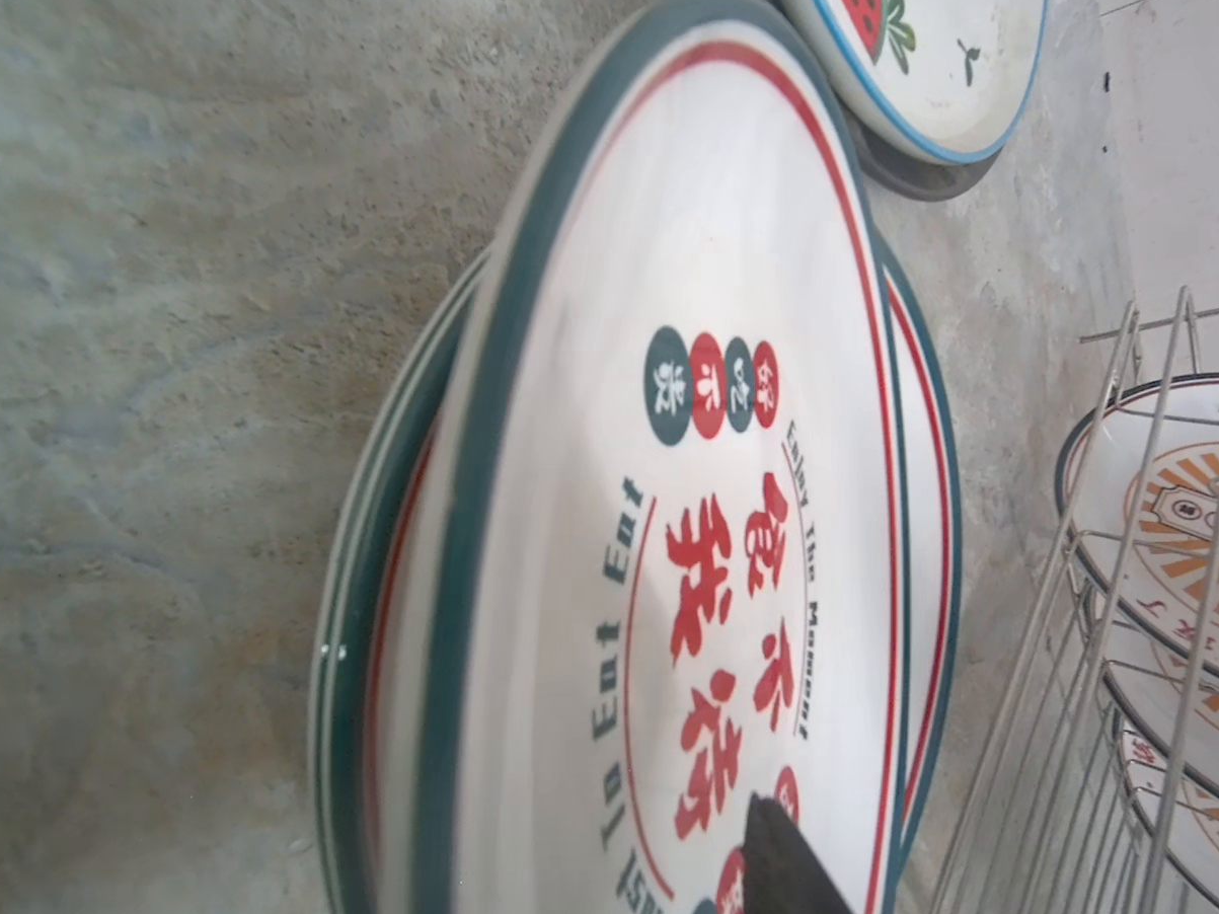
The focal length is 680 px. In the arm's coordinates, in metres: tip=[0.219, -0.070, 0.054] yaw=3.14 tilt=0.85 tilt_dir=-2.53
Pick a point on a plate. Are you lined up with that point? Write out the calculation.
Plate: pixel (644, 628)
Going straight down, the gripper lands at: (611, 828)
Gap right in the picture ≈ 0.013 m
Gap up in the picture ≈ 0.023 m
Picture right, in the arm's axes = (cos(yaw), sin(yaw)) = (cos(3.14), sin(3.14)) = (-1.000, 0.002)
Picture up, in the arm's axes = (-sin(yaw), cos(yaw)) = (-0.002, -1.000)
Move = gap right × picture right + gap up × picture up = 0.013 × (-1.000, 0.002) + 0.023 × (-0.002, -1.000) = (-0.013, -0.023) m
Target = tip + move = (0.219, -0.070) + (-0.013, -0.023) = (0.206, -0.093) m
Distance to move = √((-0.013)² + (-0.023)²) = 0.026 m
Lined up (within 0.02 m)? 0.026 ≥ 0.02, so no
